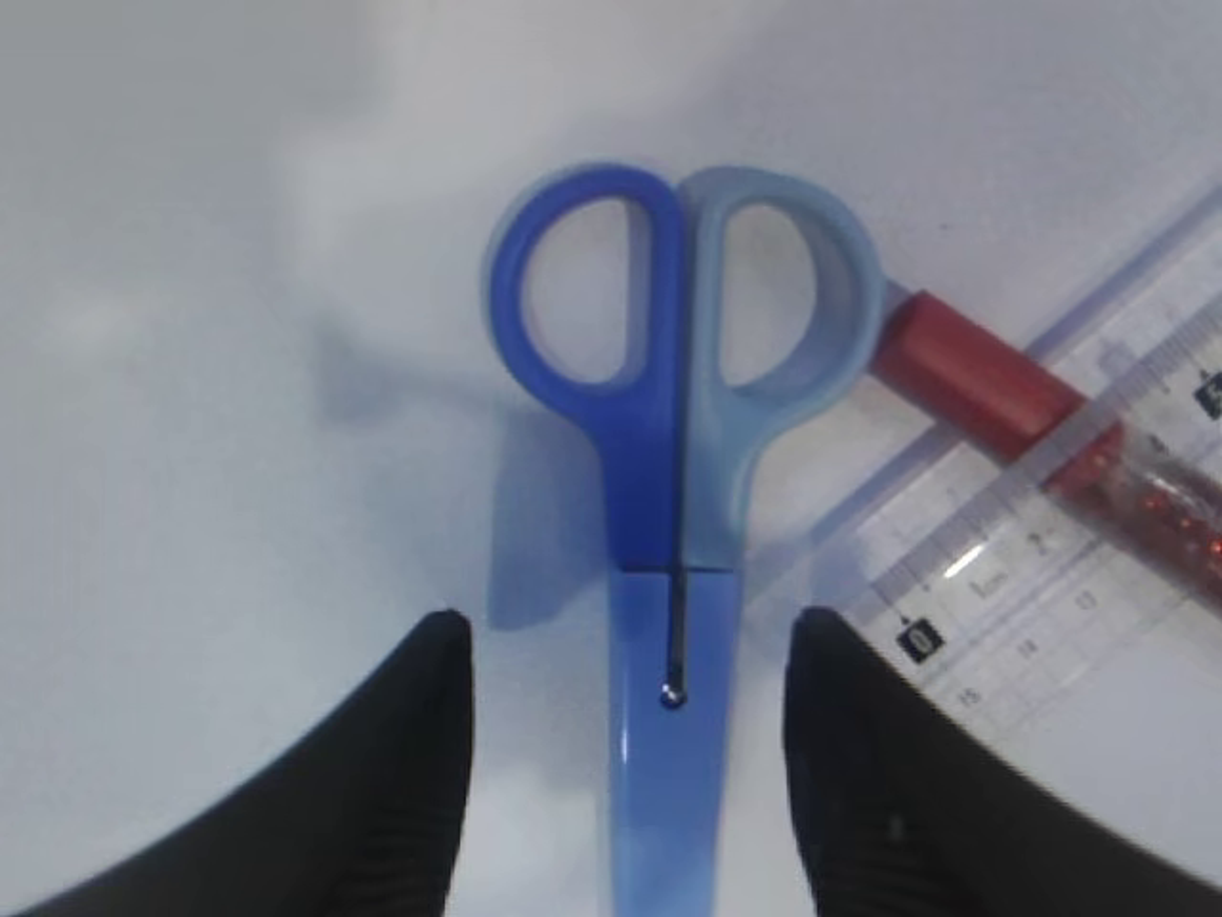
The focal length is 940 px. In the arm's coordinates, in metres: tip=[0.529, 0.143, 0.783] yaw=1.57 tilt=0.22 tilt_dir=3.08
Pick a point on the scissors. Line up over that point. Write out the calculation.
Scissors: at (673, 575)
Going straight down, the gripper lands at: (627, 652)
Gap right in the picture ≈ 0.006 m
Gap up in the picture ≈ 0.010 m
Picture right, in the arm's axes = (cos(yaw), sin(yaw)) = (cos(1.57), sin(1.57)) = (0.001, 1.000)
Picture up, in the arm's axes = (-sin(yaw), cos(yaw)) = (-1.000, 0.001)
Move = gap right × picture right + gap up × picture up = 0.006 × (0.001, 1.000) + 0.010 × (-1.000, 0.001) = (-0.010, 0.006) m
Goal = tip + move = (0.529, 0.143) + (-0.010, 0.006) = (0.519, 0.149) m
Distance to move = √((-0.010)² + 0.006²) = 0.012 m
Lined up to begin with (within 0.02 m)? 0.012 < 0.02, so yes
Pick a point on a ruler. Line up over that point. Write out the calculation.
Ruler: at (1070, 554)
Going straight down, the gripper lands at: (627, 652)
Gap right in the picture ≈ 0.060 m
Gap up in the picture ≈ 0.013 m
Picture right, in the arm's axes = (cos(yaw), sin(yaw)) = (cos(1.57), sin(1.57)) = (0.001, 1.000)
Picture up, in the arm's axes = (-sin(yaw), cos(yaw)) = (-1.000, 0.001)
Move = gap right × picture right + gap up × picture up = 0.060 × (0.001, 1.000) + 0.013 × (-1.000, 0.001) = (-0.013, 0.060) m
Goal = tip + move = (0.529, 0.143) + (-0.013, 0.060) = (0.516, 0.203) m
Distance to move = √((-0.013)² + 0.060²) = 0.061 m
Lined up to begin with (within 0.02 m)? 0.061 ≥ 0.02, so no
